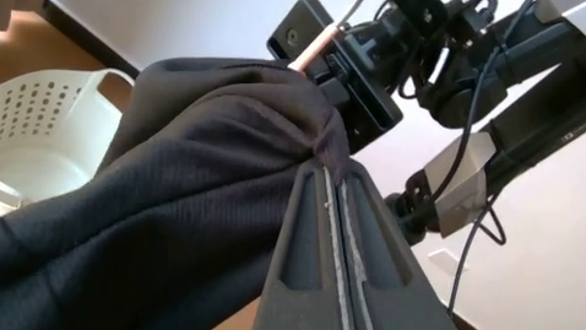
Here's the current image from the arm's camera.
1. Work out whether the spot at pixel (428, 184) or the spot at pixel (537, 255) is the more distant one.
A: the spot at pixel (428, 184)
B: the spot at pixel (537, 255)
B
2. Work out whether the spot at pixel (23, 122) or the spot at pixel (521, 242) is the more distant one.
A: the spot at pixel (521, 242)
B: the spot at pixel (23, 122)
A
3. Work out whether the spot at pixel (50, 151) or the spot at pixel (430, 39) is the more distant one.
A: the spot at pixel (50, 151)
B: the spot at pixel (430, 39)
A
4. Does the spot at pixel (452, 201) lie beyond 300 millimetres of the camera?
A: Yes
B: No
A
